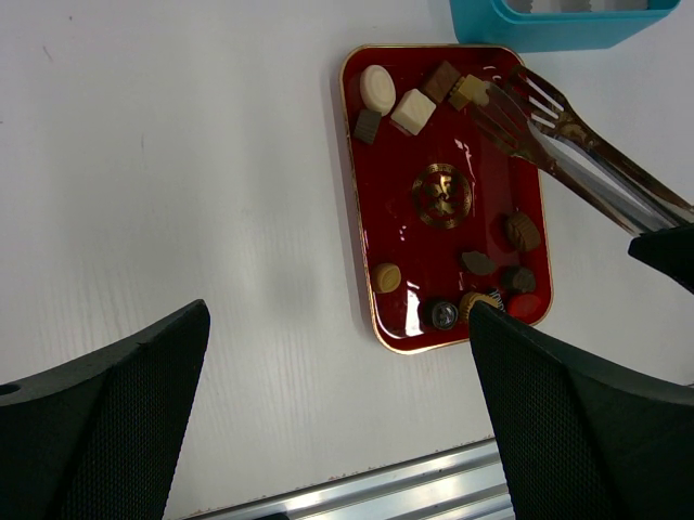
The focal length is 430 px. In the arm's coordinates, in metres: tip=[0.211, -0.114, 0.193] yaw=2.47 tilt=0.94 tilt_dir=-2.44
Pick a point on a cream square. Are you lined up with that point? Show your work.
Cream square: pixel (413, 113)
Where the gripper would land if lowered vertically: (279, 295)
Offset right in the picture ~ 0.102 m
Offset up in the picture ~ 0.142 m
Picture right, in the arm's axes = (cos(yaw), sin(yaw)) = (cos(2.47), sin(2.47)) = (-0.783, 0.622)
Picture up, in the arm's axes = (-sin(yaw), cos(yaw)) = (-0.622, -0.783)
Move = offset right * picture right + offset up * picture up = 0.102 * (-0.783, 0.622) + 0.142 * (-0.622, -0.783) = (-0.168, -0.048) m
Goal = tip + move = (0.211, -0.114) + (-0.168, -0.048) = (0.043, -0.162) m
Length of the move = sqrt((-0.168)**2 + (-0.048)**2) = 0.175 m
Lined up (within 0.02 m)? 0.175 >= 0.02, so no
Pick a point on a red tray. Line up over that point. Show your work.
Red tray: pixel (406, 233)
Where the gripper would land if lowered vertically: (279, 295)
Offset right in the picture ~ 0.102 m
Offset up in the picture ~ 0.049 m
Picture right, in the arm's axes = (cos(yaw), sin(yaw)) = (cos(2.47), sin(2.47)) = (-0.783, 0.622)
Picture up, in the arm's axes = (-sin(yaw), cos(yaw)) = (-0.622, -0.783)
Move = offset right * picture right + offset up * picture up = 0.102 * (-0.783, 0.622) + 0.049 * (-0.622, -0.783) = (-0.110, 0.025) m
Goal = tip + move = (0.211, -0.114) + (-0.110, 0.025) = (0.101, -0.089) m
Length of the move = sqrt((-0.110)**2 + 0.025**2) = 0.113 m
Lined up to begin with (within 0.02 m)? 0.113 >= 0.02, so no
